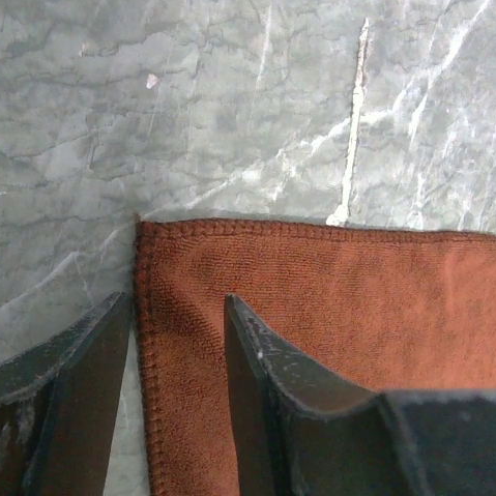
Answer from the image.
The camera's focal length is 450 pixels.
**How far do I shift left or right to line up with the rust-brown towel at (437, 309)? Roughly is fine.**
14 centimeters to the right

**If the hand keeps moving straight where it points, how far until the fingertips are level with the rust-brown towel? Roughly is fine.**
roughly 5 centimeters

